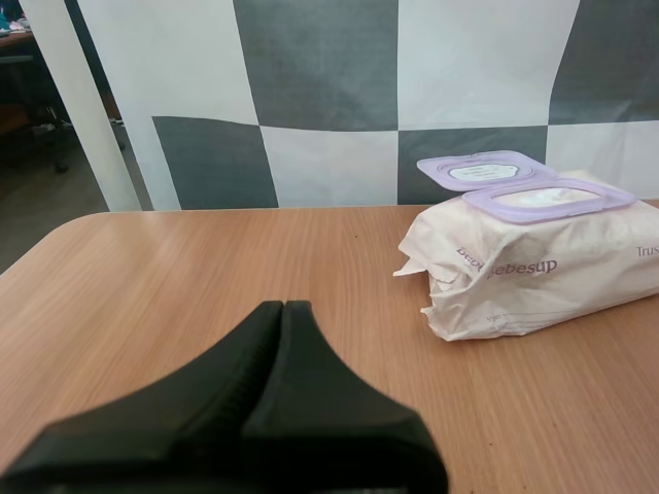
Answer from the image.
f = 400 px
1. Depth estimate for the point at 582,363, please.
26.0 centimeters
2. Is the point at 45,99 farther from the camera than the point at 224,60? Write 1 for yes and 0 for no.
1
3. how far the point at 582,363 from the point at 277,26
38.2 centimeters
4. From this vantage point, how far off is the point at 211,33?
39.3 centimeters
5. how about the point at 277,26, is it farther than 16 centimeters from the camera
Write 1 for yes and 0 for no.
1
